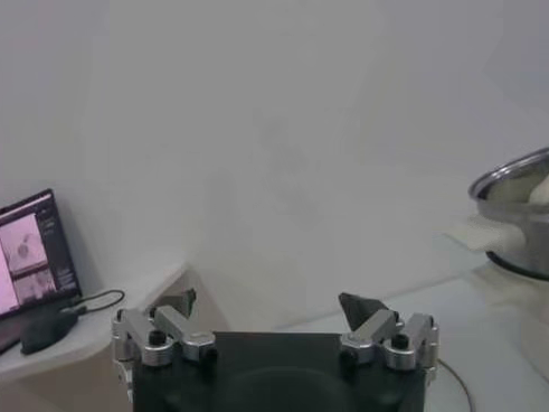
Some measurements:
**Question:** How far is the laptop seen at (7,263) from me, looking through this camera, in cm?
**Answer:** 82.0 cm

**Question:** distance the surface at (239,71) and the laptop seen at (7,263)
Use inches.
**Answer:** 27.3 in

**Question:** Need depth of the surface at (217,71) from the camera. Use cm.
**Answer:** 71.7 cm

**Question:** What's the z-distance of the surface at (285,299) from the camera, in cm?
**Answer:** 77.7 cm

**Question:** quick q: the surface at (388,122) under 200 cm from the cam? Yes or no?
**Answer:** yes

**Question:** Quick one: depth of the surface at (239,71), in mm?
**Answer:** 711 mm

